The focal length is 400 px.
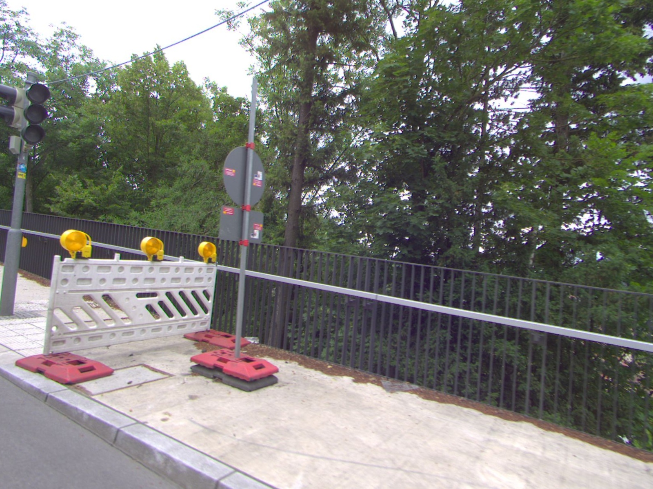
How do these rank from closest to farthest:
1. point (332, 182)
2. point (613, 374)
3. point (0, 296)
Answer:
point (613, 374)
point (0, 296)
point (332, 182)

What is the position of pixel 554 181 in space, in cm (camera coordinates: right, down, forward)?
(508, -136, 881)

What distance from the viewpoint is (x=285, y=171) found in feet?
32.9

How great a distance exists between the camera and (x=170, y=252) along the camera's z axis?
703 cm

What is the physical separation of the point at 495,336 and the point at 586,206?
13.7 feet

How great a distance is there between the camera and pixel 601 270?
5921 millimetres

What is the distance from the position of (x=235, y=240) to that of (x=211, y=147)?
38.0 ft

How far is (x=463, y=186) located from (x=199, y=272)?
430 centimetres

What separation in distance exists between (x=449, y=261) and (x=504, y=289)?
4.13 feet

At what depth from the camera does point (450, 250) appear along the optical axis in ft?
24.3

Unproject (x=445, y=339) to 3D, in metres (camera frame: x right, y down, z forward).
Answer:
(1.91, 1.46, 6.35)

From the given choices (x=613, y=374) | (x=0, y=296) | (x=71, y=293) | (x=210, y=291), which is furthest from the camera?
(x=0, y=296)

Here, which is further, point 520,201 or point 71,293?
point 520,201

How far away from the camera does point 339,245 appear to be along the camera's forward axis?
8769mm

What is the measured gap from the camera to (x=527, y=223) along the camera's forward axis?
22.1 ft

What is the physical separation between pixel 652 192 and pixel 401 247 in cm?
519

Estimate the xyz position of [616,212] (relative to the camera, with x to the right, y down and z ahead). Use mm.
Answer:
(6253, -665, 8439)

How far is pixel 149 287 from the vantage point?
4985 millimetres

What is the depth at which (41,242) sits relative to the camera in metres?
9.60

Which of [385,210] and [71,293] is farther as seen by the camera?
[385,210]

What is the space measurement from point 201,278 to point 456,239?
12.8ft

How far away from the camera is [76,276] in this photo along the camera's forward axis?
424 cm
